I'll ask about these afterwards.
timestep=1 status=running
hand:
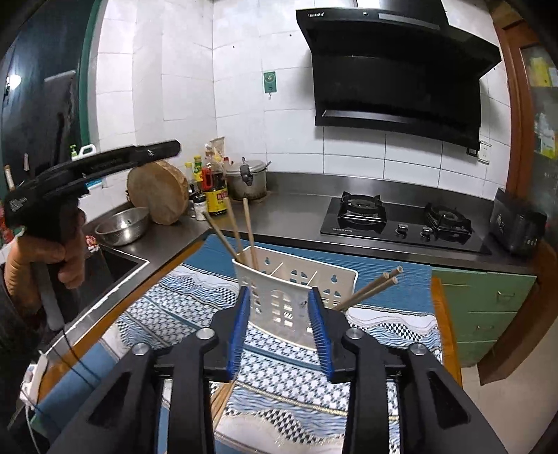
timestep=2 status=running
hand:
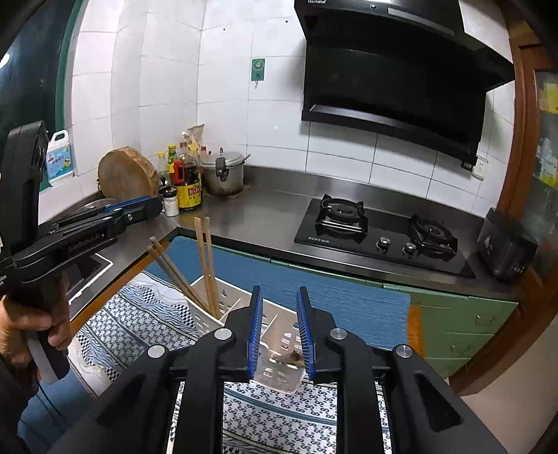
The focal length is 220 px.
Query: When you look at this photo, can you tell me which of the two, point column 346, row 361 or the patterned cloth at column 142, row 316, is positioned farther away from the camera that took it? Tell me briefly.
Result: The farther one is the patterned cloth at column 142, row 316.
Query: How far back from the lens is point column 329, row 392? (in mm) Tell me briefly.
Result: Approximately 279 millimeters.
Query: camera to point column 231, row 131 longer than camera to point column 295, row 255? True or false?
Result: true
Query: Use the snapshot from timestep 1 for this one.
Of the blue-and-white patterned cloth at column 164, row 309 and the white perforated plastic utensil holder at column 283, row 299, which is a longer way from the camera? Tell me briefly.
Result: Farther: the blue-and-white patterned cloth
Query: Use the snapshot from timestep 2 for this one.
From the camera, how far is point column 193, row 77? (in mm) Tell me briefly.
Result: Point column 193, row 77 sits about 949 millimeters away.
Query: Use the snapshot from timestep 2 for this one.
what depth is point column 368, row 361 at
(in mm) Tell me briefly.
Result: The camera is 59 millimeters from point column 368, row 361.
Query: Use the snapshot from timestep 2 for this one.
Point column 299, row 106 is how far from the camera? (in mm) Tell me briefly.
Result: Roughly 949 millimeters from the viewpoint.
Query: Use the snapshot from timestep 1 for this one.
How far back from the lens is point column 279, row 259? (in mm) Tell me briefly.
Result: Depth: 372 millimeters.
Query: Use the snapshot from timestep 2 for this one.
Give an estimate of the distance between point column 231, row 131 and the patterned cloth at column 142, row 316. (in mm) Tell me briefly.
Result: 1015 millimeters or so.
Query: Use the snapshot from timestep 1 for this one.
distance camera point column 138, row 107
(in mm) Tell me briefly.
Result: That's 851 millimeters.
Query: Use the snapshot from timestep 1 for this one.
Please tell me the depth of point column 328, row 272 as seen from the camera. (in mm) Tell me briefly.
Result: It's roughly 329 millimeters from the lens.
